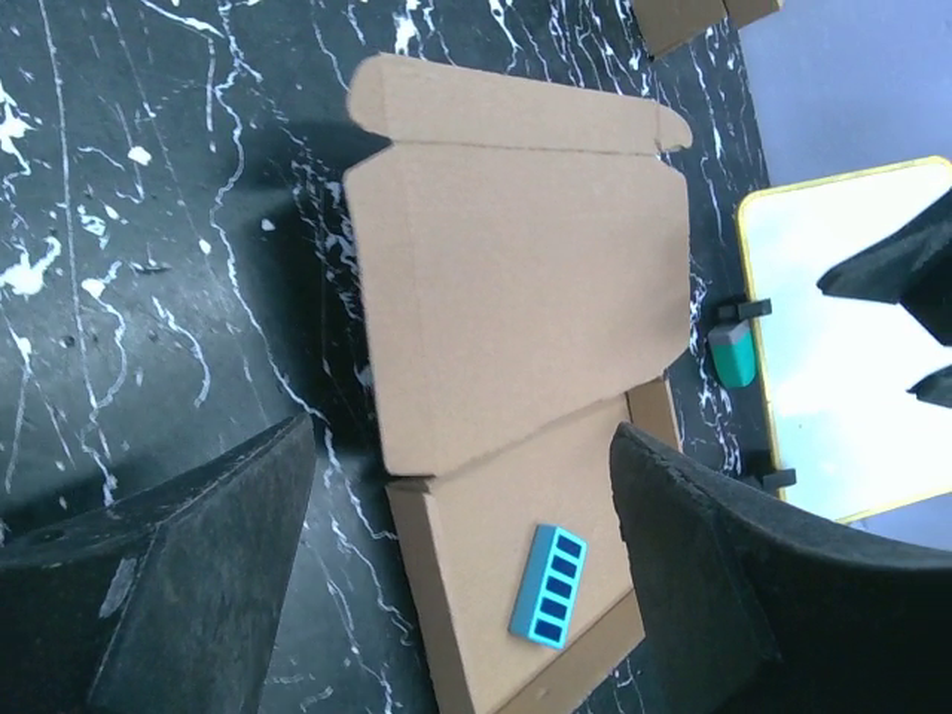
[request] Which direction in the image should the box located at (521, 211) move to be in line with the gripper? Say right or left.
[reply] left
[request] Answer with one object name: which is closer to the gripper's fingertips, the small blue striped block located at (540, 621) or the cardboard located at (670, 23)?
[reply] the small blue striped block
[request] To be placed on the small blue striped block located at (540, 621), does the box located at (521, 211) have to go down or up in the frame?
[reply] down
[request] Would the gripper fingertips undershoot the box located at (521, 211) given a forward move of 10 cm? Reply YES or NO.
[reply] YES
